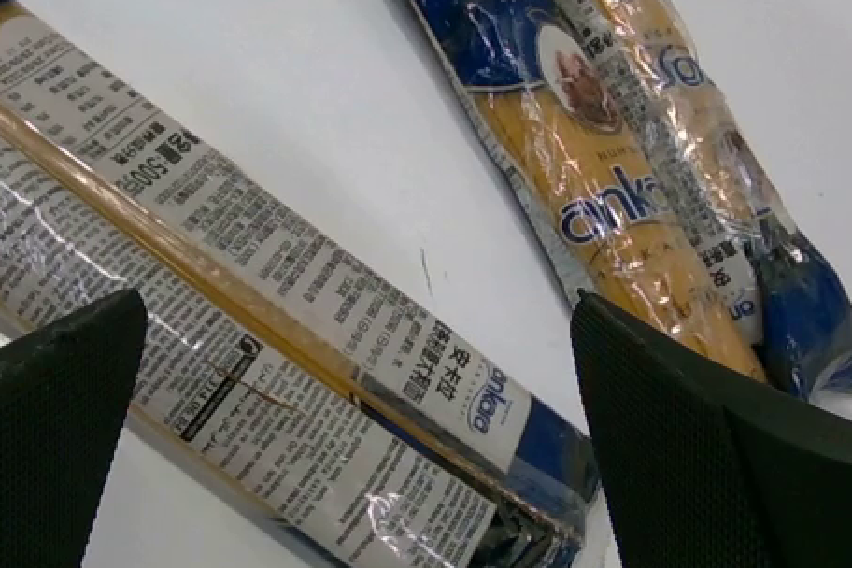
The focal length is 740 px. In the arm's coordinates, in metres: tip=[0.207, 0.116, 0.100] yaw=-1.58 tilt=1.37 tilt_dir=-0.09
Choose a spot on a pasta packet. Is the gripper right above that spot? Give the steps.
Pasta packet: pixel (785, 298)
Going straight down, the gripper lands at: (276, 387)
Error right in the image ~ 0.195 m
Error up in the image ~ 0.050 m
Image right, in the arm's axes = (cos(yaw), sin(yaw)) = (cos(-1.58), sin(-1.58)) = (-0.009, -1.000)
Image up, in the arm's axes = (-sin(yaw), cos(yaw)) = (1.000, -0.009)
Move = error right * image right + error up * image up = 0.195 * (-0.009, -1.000) + 0.050 * (1.000, -0.009) = (0.048, -0.195) m
New position = tip + move = (0.207, 0.116) + (0.048, -0.195) = (0.255, -0.079) m
Length of the move = sqrt(0.048**2 + (-0.195)**2) = 0.201 m
Lined up (within 0.02 m)? 0.201 >= 0.02, so no
